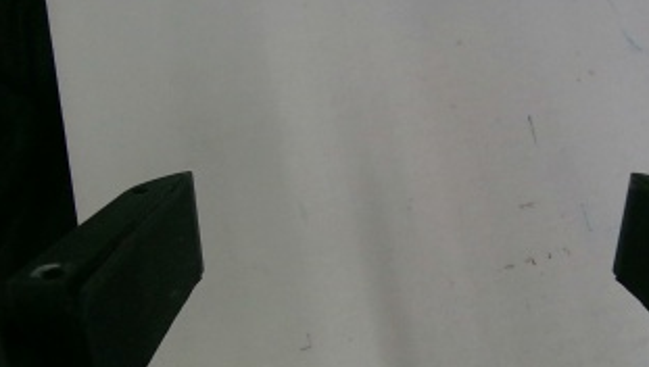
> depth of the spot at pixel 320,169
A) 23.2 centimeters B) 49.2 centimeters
A) 23.2 centimeters
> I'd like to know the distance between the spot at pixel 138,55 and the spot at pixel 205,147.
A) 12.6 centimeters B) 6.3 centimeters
B) 6.3 centimeters
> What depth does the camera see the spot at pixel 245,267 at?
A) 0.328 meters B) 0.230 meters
B) 0.230 meters
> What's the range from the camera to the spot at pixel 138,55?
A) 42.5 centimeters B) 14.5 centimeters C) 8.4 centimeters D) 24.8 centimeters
D) 24.8 centimeters
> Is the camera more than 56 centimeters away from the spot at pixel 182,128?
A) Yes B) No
B) No
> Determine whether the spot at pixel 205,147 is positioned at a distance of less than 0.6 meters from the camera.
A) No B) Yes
B) Yes
